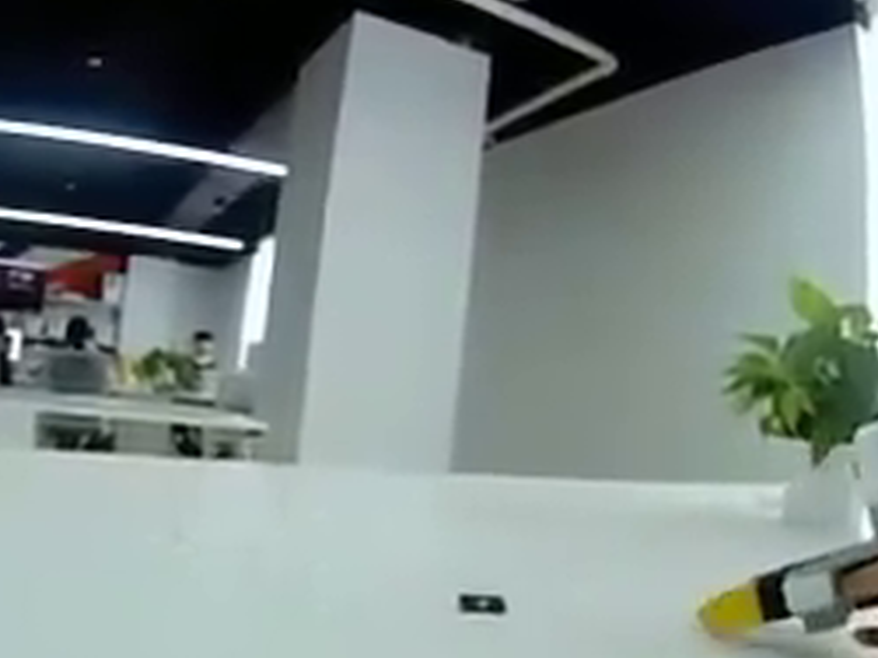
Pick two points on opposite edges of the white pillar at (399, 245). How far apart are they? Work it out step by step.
Actual size ≈ 86.6 cm
Endpoints: (278, 232), (470, 253)
Size in the image = √((470 − 278)² + (253 − 232)²) = 193 px
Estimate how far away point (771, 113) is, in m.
2.552
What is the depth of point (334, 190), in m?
2.949
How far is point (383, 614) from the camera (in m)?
0.443
